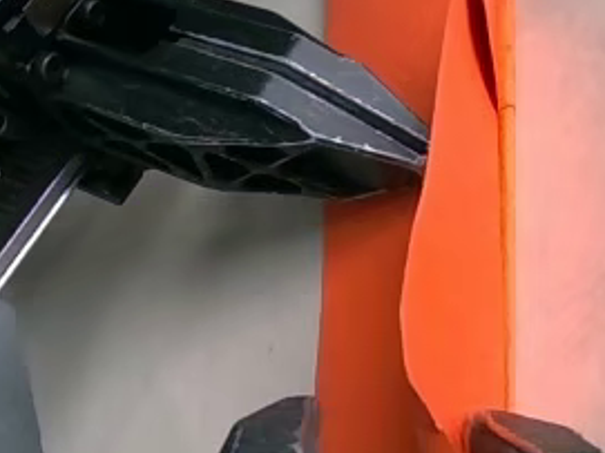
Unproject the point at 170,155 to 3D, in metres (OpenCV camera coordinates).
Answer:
(-0.023, -0.012, 0.159)

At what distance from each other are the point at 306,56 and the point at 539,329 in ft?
0.194

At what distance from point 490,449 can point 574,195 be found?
0.057 m

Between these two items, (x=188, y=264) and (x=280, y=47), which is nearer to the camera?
(x=280, y=47)

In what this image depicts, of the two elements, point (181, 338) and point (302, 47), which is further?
point (181, 338)

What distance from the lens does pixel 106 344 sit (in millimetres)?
203

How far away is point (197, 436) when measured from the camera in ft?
0.549

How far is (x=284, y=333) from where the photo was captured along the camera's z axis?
6.34 inches

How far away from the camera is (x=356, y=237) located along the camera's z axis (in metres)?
0.157

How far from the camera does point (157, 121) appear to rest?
151 mm

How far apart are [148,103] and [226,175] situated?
18 millimetres

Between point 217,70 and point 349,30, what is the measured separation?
0.043 meters

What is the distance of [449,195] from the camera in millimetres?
128

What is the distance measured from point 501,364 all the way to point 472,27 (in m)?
0.060

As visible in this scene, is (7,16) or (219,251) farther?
(219,251)

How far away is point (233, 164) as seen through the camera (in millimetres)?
155

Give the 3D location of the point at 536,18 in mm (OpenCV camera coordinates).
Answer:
(41, -36, 157)

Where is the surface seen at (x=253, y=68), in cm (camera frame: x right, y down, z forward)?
(-0.8, -2.6, 14.9)

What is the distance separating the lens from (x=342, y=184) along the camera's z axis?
153mm

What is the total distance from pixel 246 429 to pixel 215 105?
7.7 cm

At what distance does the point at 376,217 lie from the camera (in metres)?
0.156
